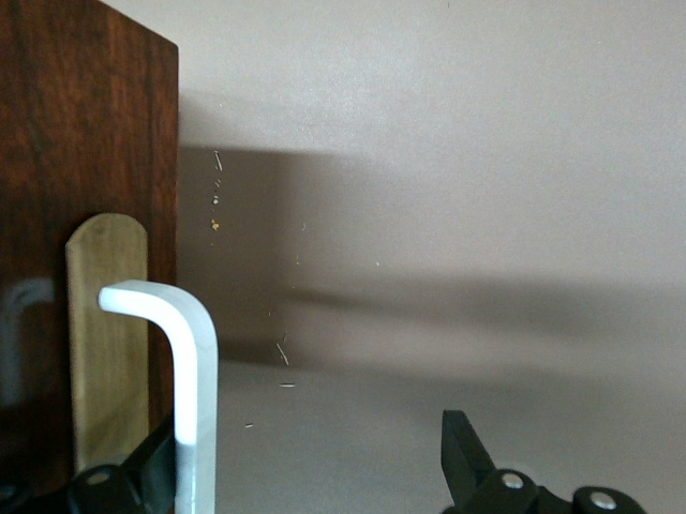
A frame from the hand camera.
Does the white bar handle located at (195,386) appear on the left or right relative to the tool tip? Left
